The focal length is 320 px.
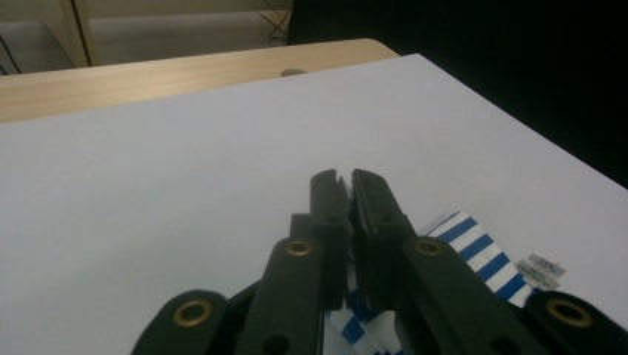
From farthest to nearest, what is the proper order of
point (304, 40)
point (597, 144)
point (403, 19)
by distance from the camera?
point (304, 40) → point (403, 19) → point (597, 144)

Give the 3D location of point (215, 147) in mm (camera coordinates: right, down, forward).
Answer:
(-87, -26, 281)

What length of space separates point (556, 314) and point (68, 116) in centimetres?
33.0

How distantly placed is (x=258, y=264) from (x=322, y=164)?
11.6cm

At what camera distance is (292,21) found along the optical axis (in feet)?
4.264

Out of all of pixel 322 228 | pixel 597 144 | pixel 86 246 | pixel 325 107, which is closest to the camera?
pixel 322 228

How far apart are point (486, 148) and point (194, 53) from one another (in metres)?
1.491

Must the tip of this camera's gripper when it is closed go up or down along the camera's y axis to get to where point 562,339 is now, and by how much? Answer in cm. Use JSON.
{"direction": "down", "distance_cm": 1.8}

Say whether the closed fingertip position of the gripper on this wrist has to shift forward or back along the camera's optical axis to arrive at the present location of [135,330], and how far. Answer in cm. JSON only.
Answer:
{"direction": "forward", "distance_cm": 5.9}

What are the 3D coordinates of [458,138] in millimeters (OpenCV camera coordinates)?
(176, -47, 392)

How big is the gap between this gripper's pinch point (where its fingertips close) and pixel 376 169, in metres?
0.207

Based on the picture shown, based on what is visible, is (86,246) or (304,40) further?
(304,40)

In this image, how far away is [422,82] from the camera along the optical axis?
0.475 m

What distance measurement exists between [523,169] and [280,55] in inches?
14.02

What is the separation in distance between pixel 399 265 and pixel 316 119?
0.936 feet

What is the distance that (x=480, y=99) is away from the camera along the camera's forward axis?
48.3 cm

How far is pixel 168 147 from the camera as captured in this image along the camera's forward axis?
267 mm

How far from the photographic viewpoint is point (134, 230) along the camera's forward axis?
8.31 inches

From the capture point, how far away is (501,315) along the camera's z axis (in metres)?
0.051

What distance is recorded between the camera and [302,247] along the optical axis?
73 millimetres

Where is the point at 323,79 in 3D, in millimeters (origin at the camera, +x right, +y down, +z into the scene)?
(12, -124, 409)

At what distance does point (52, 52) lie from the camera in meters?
1.277

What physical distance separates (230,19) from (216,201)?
191.4 centimetres

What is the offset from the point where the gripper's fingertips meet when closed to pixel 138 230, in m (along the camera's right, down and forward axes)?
(-0.126, 0.028, 0.098)

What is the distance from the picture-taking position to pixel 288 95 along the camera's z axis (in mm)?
364

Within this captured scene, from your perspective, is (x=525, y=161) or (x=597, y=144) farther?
(x=597, y=144)

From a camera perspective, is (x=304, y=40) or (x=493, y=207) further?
(x=304, y=40)
